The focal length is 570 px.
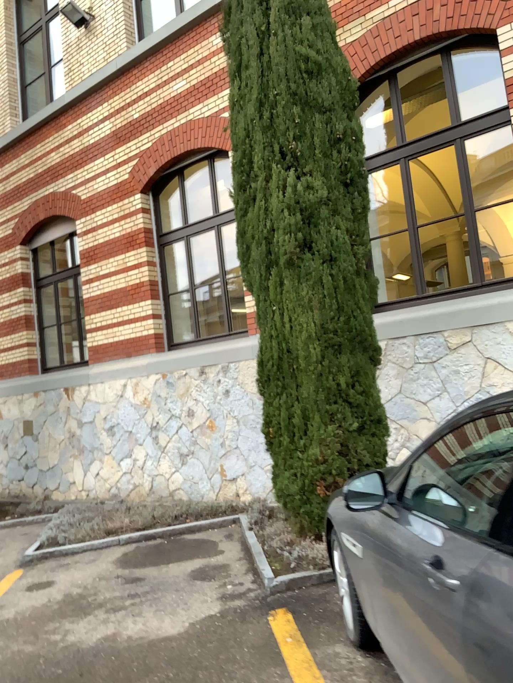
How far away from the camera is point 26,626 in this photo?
156 inches

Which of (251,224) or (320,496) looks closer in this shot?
(320,496)

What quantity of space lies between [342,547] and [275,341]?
200 centimetres

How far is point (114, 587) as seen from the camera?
461 centimetres

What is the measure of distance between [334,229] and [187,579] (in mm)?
2991

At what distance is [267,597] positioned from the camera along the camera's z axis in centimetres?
389

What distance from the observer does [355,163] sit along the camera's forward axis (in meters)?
4.69

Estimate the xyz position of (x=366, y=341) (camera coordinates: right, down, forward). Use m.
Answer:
(0.85, 0.06, 4.41)

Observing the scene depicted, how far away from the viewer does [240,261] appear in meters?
4.77

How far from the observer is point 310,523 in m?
4.48

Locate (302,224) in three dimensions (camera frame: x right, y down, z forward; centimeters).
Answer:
(37, -86, 448)

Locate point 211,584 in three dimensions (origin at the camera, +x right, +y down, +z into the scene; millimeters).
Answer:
(-333, 1888, 4305)

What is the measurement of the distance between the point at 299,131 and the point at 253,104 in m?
0.48

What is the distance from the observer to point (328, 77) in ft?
15.3

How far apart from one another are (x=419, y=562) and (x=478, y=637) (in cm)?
40

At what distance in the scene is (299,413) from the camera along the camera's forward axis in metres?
4.46

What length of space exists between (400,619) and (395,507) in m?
0.40

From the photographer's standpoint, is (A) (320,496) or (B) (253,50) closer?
(A) (320,496)

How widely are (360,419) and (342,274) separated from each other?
112cm

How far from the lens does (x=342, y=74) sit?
15.5 ft
